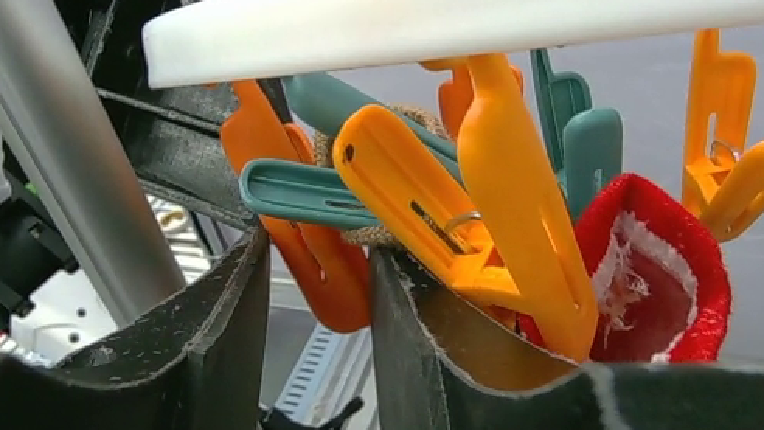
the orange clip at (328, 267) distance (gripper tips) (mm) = 7
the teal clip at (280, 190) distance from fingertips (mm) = 21
